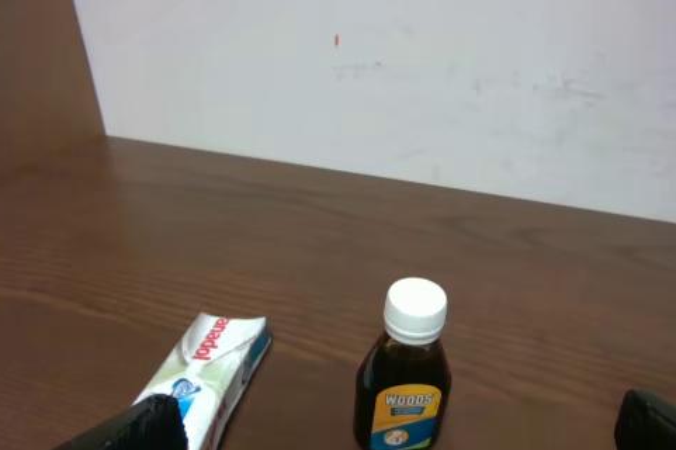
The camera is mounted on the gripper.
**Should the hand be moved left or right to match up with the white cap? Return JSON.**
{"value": "right"}

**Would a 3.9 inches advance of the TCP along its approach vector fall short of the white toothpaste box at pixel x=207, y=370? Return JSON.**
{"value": true}

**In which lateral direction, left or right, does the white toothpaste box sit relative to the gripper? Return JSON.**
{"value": "left"}

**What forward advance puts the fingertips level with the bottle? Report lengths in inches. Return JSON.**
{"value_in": 4.3}

